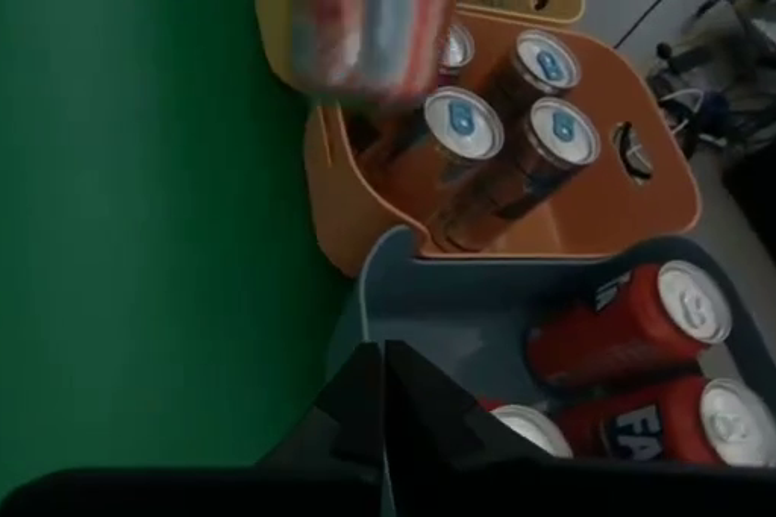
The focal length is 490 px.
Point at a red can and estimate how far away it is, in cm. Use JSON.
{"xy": [655, 317], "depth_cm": 29.9}
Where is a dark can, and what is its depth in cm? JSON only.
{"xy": [550, 150], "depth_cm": 30.9}
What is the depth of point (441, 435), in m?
0.06
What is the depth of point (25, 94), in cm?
36.0
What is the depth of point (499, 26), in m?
0.38
